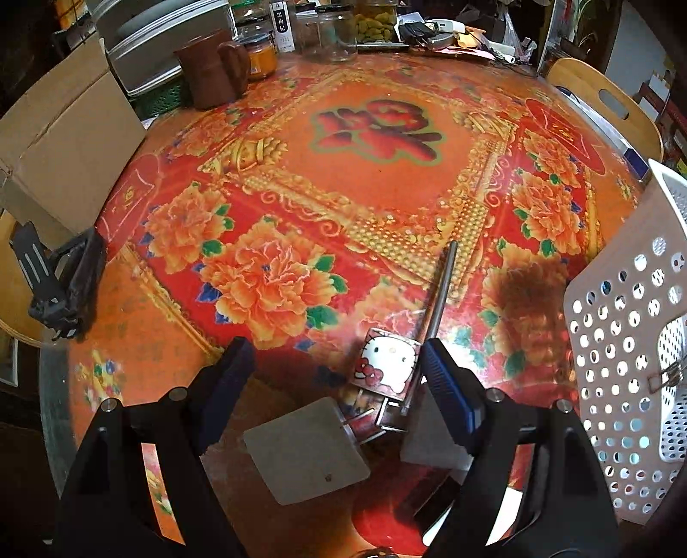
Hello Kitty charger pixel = column 388, row 365
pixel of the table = column 386, row 189
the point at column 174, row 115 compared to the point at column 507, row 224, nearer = point at column 507, row 224
